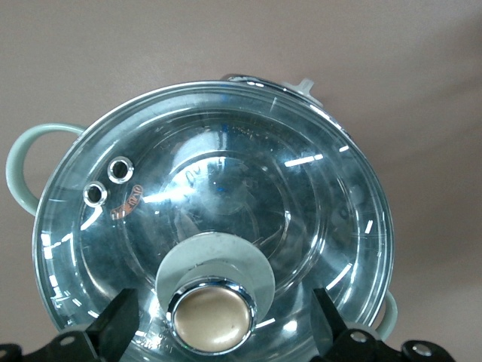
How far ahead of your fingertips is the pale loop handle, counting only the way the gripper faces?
approximately 0.025 metres
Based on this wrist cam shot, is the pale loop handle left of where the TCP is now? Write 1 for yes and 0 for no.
1
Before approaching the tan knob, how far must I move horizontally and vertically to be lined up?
0.005 metres to the left and 0.003 metres down
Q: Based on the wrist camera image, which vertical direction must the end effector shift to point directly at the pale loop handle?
up
